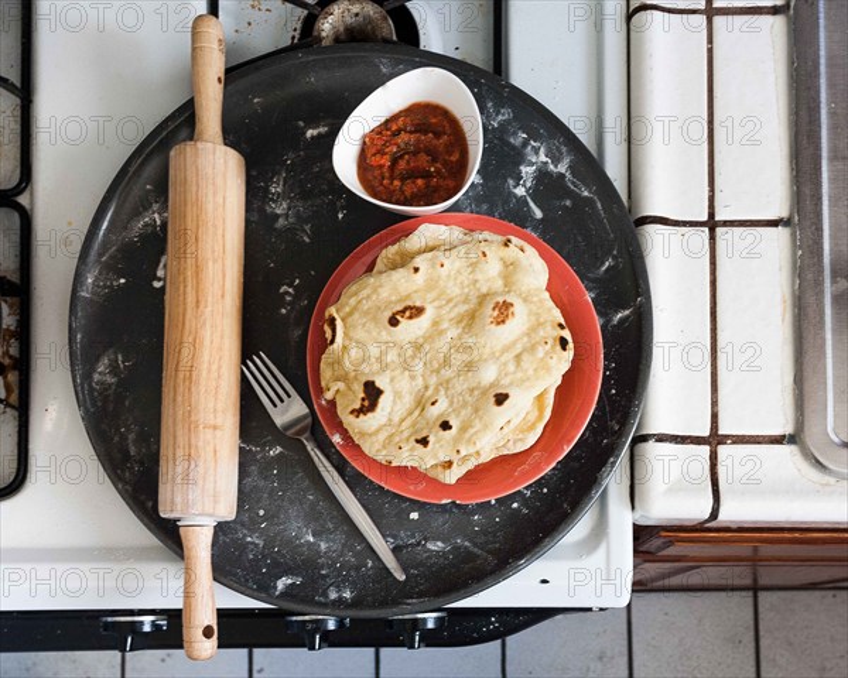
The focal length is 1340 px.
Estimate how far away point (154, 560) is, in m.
0.960
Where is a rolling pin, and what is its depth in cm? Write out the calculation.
Location: (204, 338)
Endpoints: (198, 654), (209, 16)
Size in pixels = sqrt((209 - 198)^2 + (654 - 16)^2) = 638 px
Real size: about 43.3 cm
Distance from the camera = focal length * real size / size in pixels = 1340 * 43.3 / 638 = 90.9 cm
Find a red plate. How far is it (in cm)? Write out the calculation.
Location: (564, 400)
Endpoints: (307, 343), (595, 400)
Size in pixels = sqrt((595 - 307)^2 + (400 - 343)^2) = 294 px
Real size: about 20.2 cm
Distance from the camera = focal length * real size / size in pixels = 1340 * 20.2 / 294 = 92.1 cm
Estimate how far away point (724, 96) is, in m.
1.000
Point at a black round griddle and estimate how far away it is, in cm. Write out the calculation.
Location: (279, 315)
Endpoints: (300, 52), (393, 612)
Size in pixels = sqrt((393 - 300)^2 + (612 - 52)^2) = 568 px
Real size: about 40.6 cm
Distance from the camera = focal length * real size / size in pixels = 1340 * 40.6 / 568 = 95.8 cm
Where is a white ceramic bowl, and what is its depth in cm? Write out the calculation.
Location: (397, 102)
Endpoints: (334, 168), (471, 93)
Size in pixels = sqrt((471 - 334)^2 + (168 - 93)^2) = 156 px
Real size: about 10.9 cm
Distance from the camera = focal length * real size / size in pixels = 1340 * 10.9 / 156 = 93.6 cm
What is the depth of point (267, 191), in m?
0.971
